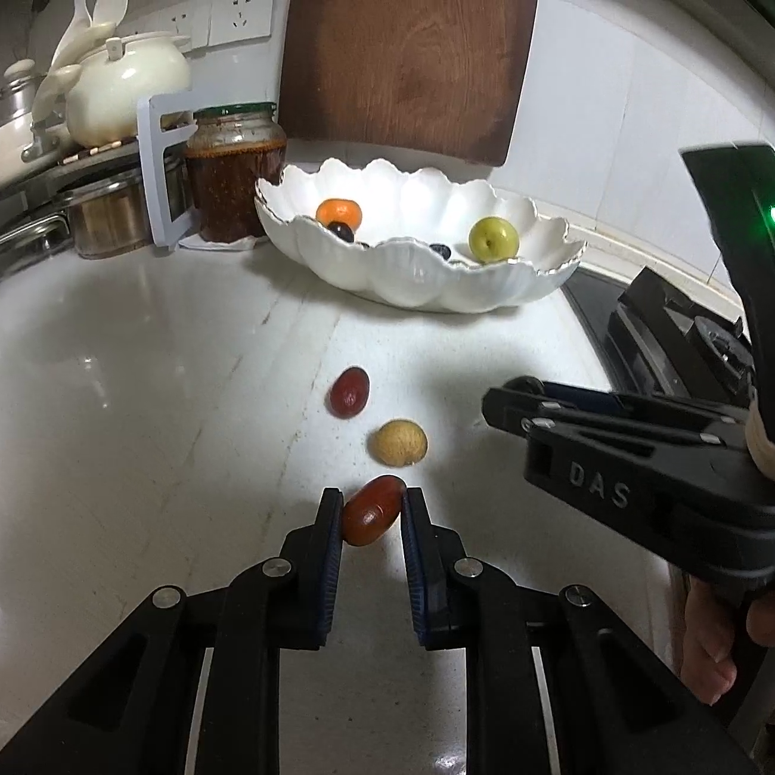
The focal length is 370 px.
Input: In the real world, how wide is the dark red fruit seen at (350,392)? (in millimeters) Roughly is fine. Just the number.
Output: 28
Input: How much jaw opening does the tan longan require? (in millimeters) Roughly is fine. Just the number.
Output: 27
Input: At what distance from the camera does the tan longan appear? (in millimeters) Roughly is fine. Just the number.
Output: 159
Input: The dark red fruit seen at (350,392) to the red oblong fruit seen at (370,520), how far? (in millimeters) Roughly is fine. Just the number.
Output: 82
Input: the depth at the dark red fruit seen at (350,392)? (in millimeters) Roughly is fine. Just the number.
Output: 183
